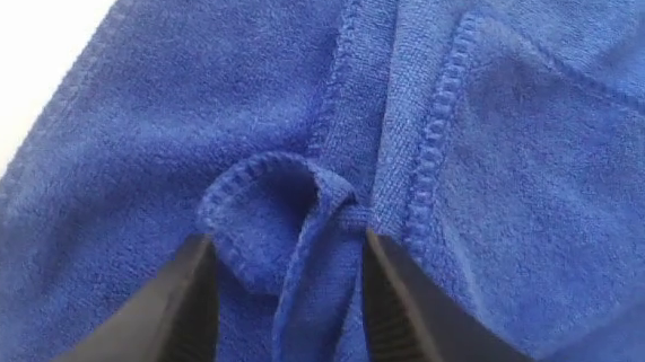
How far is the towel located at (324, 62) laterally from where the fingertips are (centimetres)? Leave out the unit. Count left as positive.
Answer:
-1.2
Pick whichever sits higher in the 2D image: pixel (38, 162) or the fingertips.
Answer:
pixel (38, 162)
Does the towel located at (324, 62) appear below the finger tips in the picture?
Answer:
no
